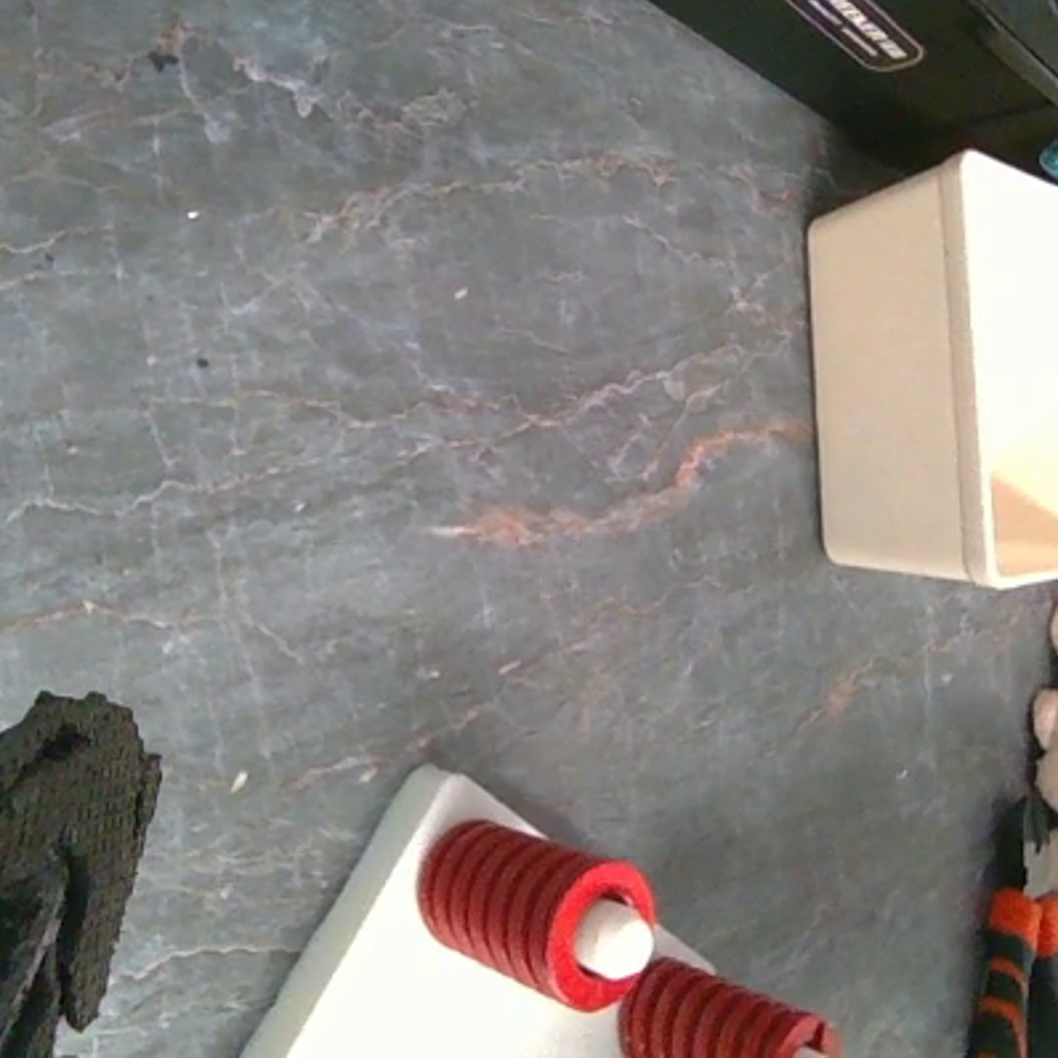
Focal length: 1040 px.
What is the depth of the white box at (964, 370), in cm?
34.4
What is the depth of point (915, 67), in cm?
36.9
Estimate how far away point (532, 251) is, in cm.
30.9
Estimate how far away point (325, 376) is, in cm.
25.9
